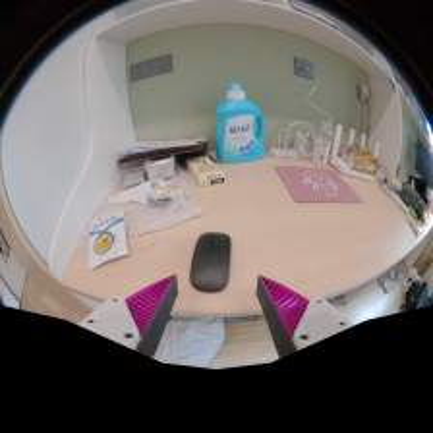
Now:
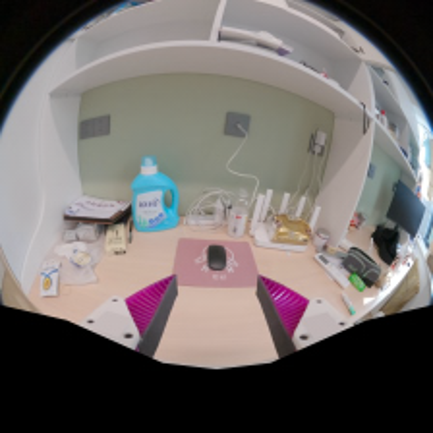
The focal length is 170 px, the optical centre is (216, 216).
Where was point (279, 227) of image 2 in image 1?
[356, 155]
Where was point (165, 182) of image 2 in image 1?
[254, 108]
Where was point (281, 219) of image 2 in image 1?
[355, 149]
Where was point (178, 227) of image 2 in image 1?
[265, 158]
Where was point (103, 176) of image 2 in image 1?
[166, 115]
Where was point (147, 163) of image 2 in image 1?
[235, 88]
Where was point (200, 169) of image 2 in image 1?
[278, 102]
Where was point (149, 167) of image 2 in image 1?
[238, 91]
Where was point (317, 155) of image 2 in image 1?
[364, 103]
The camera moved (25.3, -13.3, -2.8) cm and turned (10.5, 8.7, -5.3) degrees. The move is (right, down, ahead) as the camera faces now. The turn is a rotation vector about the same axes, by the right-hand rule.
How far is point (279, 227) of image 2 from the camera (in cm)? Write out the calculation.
Same point in image 1: (356, 155)
Lens distortion: too large to triangulate
Depth ~ 58.5 cm
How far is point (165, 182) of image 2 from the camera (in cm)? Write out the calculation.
Same point in image 1: (254, 108)
Lens distortion: too large to triangulate
Depth ~ 55.3 cm
